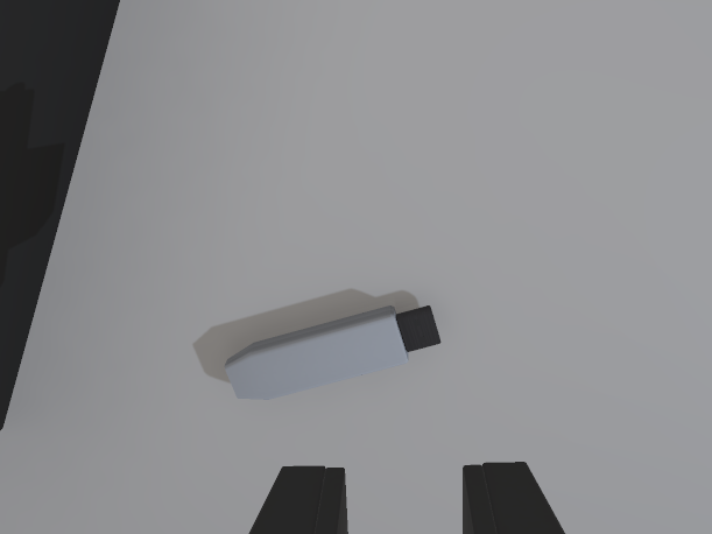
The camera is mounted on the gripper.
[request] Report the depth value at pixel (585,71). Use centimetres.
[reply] 11.8
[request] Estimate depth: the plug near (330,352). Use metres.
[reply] 0.132
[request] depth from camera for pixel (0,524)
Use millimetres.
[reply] 157
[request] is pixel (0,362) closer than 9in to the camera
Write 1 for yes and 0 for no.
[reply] 1
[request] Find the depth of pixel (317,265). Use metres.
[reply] 0.132
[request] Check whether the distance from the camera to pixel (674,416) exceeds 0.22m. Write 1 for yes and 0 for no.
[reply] 0
